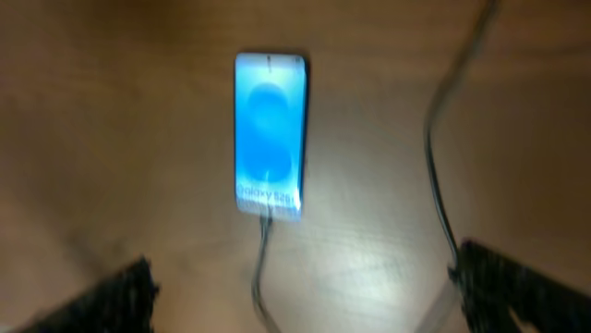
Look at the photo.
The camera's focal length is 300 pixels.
[request] how far forward along the gripper's pointing direction is the slim rectangular blue-screened phone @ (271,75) relative to the finger tips
Measure in m. Digits only.
[reply] 0.213
[request] How far should the hand move laterally to line up with the slim rectangular blue-screened phone? Measure in m. Digits only. Count right as positive.
[reply] -0.021
[request] In the camera's picture, would you move the gripper up or down to point at the slim rectangular blue-screened phone?
[reply] up
